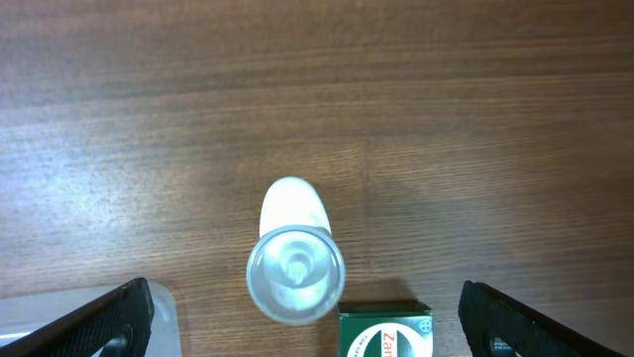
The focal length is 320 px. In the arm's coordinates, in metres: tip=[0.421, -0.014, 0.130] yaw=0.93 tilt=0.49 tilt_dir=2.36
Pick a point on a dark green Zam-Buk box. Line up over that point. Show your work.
Dark green Zam-Buk box: at (386, 328)
Spot straight below the gripper: (312, 290)
Error right in the picture ≈ 0.055 m
Error up in the picture ≈ -0.057 m
Picture right, in the arm's axes = (cos(yaw), sin(yaw)) = (cos(0.93), sin(0.93)) = (0.598, 0.802)
Picture up, in the arm's axes = (-sin(yaw), cos(yaw)) = (-0.802, 0.598)
Move = error right × picture right + error up × picture up = 0.055 × (0.598, 0.802) + (-0.057) × (-0.802, 0.598) = (0.079, 0.010) m
Target = tip + move = (0.421, -0.014) + (0.079, 0.010) = (0.500, -0.004) m
Length of the move = √(0.079² + 0.010²) = 0.080 m
Lined up already (within 0.02 m)? 0.080 ≥ 0.02, so no
